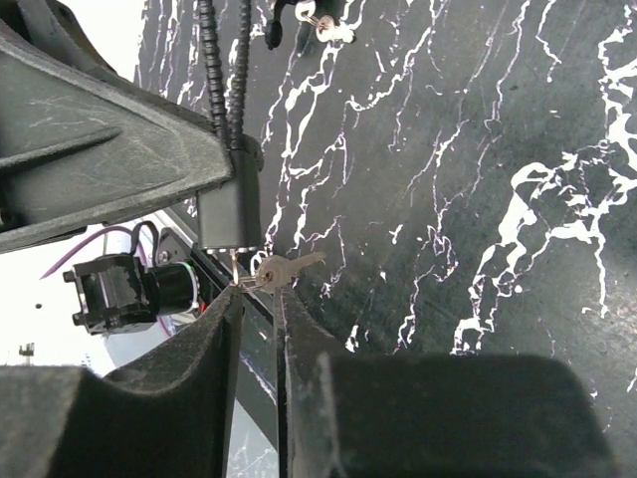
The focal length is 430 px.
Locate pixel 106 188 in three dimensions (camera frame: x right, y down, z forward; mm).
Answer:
(-66, -16, 128)

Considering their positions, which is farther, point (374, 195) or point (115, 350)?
point (115, 350)

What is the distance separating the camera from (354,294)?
0.36 m

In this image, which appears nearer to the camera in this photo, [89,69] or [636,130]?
[89,69]

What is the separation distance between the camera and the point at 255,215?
139 millimetres

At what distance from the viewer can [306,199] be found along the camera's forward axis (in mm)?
390

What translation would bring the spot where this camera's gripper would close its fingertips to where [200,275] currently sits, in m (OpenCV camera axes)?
(-0.125, 0.026, 0.376)

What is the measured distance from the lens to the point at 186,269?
20.53 inches

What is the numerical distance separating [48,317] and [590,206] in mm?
479

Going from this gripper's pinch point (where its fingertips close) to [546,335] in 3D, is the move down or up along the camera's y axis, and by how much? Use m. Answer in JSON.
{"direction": "down", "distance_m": 0.037}

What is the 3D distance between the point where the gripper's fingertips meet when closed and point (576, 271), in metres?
0.19

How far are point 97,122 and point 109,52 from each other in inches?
23.45

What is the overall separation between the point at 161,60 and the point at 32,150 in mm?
499

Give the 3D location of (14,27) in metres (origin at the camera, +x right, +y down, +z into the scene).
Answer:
(-0.118, -0.082, 0.156)

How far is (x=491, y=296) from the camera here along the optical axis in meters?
0.28

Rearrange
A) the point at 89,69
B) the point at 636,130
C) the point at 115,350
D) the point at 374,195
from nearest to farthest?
the point at 89,69 < the point at 636,130 < the point at 374,195 < the point at 115,350

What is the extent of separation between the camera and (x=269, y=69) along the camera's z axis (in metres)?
0.41

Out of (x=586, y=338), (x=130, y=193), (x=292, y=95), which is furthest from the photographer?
(x=292, y=95)

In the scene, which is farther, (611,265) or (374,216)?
(374,216)

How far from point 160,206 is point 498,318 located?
0.741 ft

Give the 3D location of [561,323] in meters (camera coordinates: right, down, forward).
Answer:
(0.137, 0.048, 0.256)

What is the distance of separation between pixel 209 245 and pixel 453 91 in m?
0.22

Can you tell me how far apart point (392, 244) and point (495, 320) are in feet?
0.29

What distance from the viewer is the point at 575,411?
0.108 ft

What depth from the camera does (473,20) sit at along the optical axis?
0.28 meters

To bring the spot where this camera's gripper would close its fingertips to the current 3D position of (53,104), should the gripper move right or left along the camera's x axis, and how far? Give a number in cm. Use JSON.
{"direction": "left", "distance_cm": 5.9}

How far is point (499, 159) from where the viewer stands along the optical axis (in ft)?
0.89
